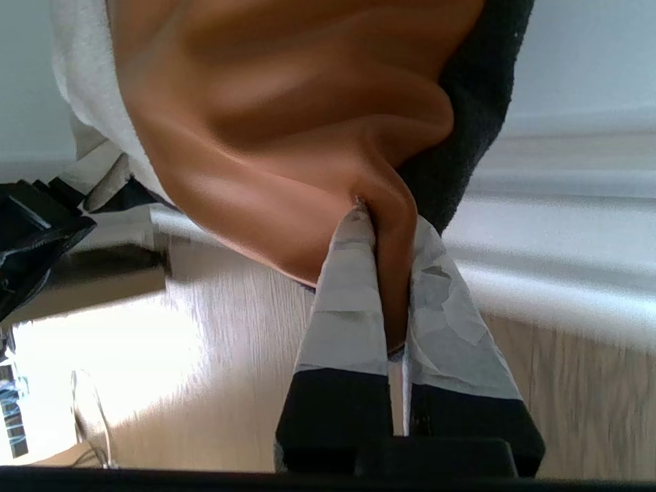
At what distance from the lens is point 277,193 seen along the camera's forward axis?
5.98 inches

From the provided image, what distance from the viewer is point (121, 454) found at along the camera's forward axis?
1358 millimetres

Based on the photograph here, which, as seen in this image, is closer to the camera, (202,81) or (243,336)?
(202,81)

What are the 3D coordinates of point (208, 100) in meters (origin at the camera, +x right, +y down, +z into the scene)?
(-0.040, -0.048, 0.147)

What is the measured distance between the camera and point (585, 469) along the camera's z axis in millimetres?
302

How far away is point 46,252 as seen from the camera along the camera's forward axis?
36.4 centimetres

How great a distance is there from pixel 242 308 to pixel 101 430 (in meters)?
1.22

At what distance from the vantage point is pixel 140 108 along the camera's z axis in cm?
17.6

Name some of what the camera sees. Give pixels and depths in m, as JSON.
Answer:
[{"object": "floor", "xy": [130, 348], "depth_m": 1.052}]

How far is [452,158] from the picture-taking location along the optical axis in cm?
12.7

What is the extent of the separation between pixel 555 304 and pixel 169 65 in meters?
0.22

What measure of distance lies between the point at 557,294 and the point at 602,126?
0.09 meters

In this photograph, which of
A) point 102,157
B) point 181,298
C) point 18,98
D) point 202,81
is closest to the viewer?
point 202,81

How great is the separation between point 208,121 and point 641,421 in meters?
0.31

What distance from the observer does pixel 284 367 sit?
56.6cm

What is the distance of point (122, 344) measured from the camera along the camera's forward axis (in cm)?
109.1

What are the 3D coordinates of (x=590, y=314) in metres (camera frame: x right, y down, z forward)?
(0.140, 0.037, 0.229)

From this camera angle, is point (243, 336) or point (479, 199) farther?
point (243, 336)
